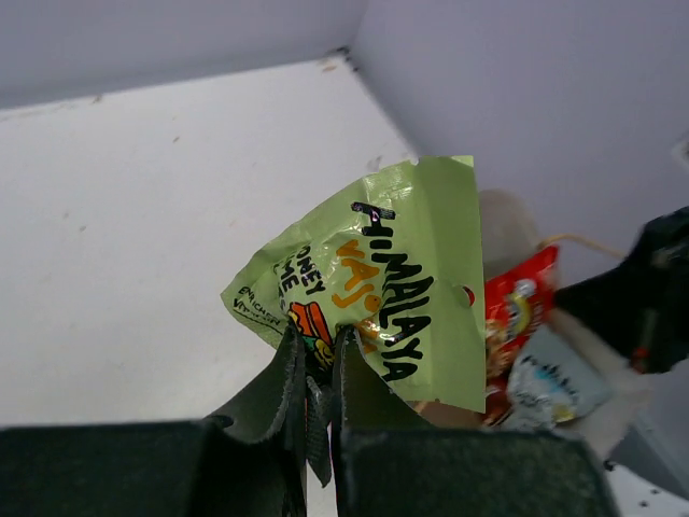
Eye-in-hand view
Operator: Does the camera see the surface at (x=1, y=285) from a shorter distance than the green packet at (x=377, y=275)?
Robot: no
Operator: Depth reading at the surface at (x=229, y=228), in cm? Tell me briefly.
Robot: The range from the camera to the surface at (x=229, y=228) is 57.6 cm.
